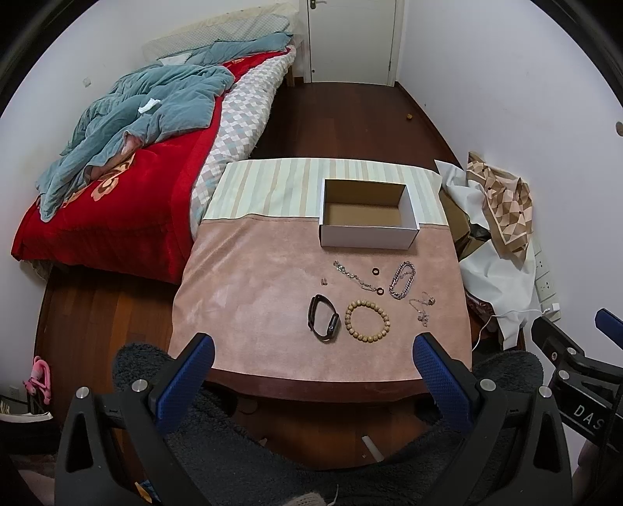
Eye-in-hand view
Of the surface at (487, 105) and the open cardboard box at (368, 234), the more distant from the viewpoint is the surface at (487, 105).
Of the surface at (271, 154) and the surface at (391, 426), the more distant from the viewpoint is the surface at (271, 154).
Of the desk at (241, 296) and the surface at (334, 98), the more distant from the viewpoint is the surface at (334, 98).
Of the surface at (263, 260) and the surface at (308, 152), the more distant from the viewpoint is the surface at (308, 152).
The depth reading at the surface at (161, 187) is 18.8 inches.
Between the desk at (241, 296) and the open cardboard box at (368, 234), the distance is 9.8 inches.
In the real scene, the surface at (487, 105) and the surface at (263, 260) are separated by 48.1 inches, point to point.
